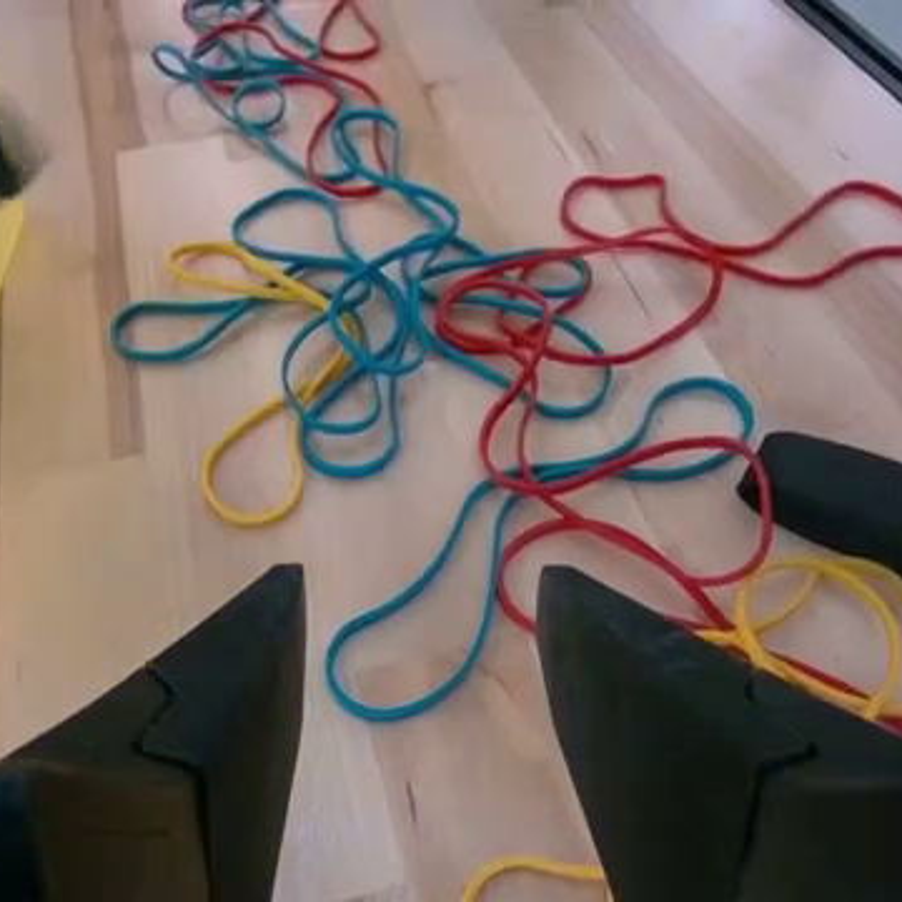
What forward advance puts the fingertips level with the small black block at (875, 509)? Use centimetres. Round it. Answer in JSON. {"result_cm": 9}
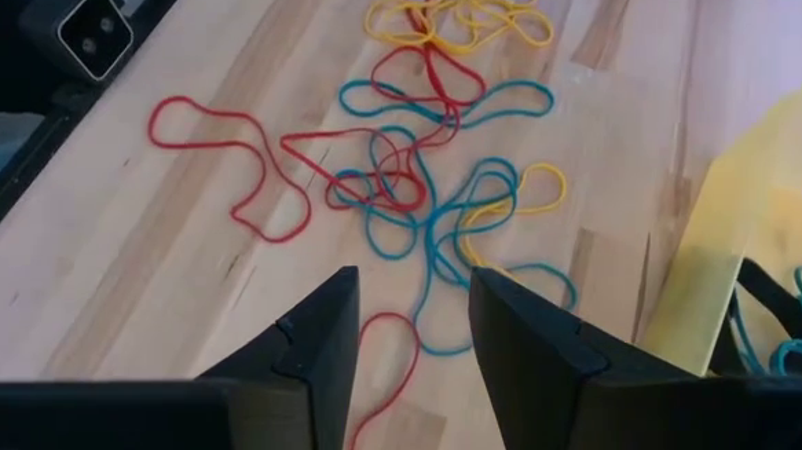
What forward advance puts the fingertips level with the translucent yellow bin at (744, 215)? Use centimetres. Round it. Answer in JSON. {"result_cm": 12}
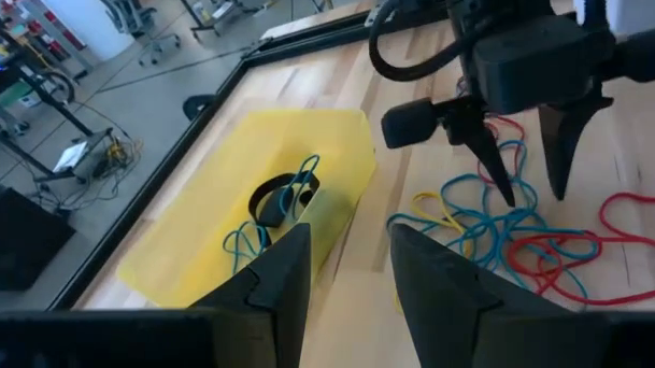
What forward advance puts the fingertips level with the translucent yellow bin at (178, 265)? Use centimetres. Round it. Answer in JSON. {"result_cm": 25}
